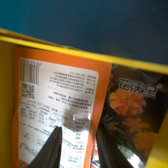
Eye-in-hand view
Is the seed bag at column 57, row 94 within 1.9 cm of the gripper's line of approach? -> No
